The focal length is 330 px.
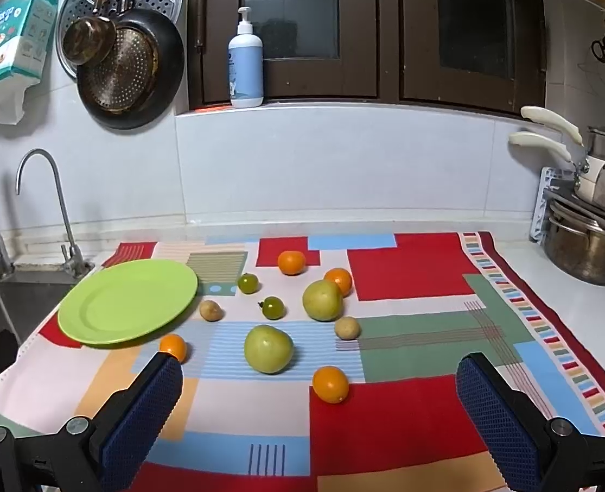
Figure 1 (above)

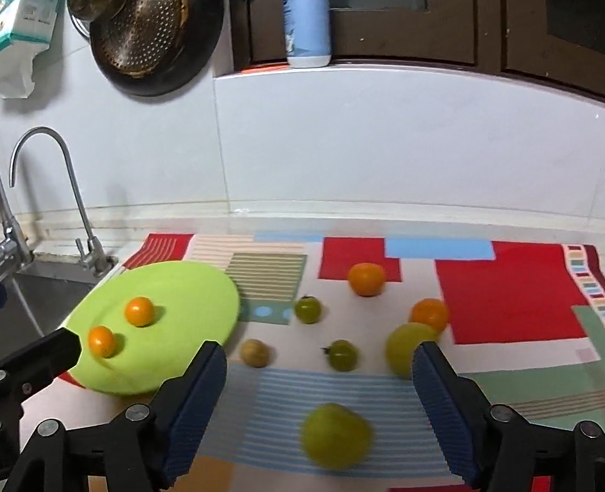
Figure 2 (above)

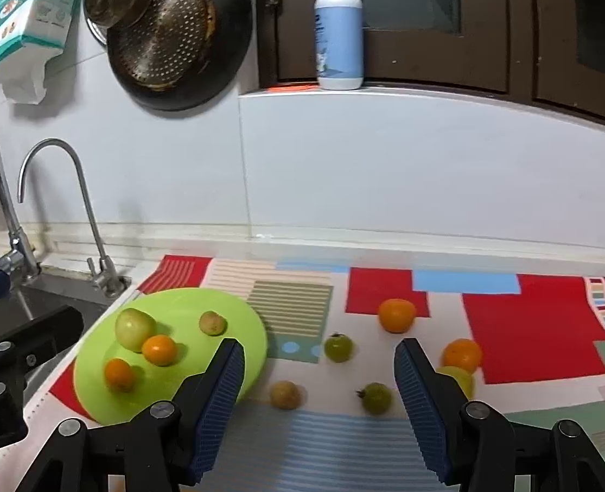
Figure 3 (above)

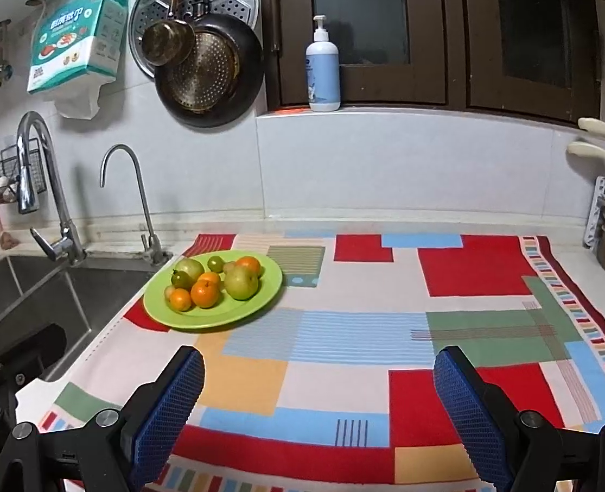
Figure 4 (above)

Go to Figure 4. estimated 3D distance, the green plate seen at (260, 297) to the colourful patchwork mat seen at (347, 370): 17 cm
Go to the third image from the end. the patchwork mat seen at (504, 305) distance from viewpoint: 33 cm
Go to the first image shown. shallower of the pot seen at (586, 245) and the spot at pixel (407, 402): the spot at pixel (407, 402)
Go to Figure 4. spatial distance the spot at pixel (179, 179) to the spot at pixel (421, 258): 52 cm
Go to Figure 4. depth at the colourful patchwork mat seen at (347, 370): 35 cm
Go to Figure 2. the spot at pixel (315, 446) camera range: 19 cm
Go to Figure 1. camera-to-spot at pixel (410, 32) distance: 53 cm
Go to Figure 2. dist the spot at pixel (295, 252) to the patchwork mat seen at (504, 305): 28 cm
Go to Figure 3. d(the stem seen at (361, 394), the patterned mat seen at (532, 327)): 24 cm
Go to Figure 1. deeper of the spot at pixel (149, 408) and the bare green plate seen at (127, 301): the bare green plate seen at (127, 301)
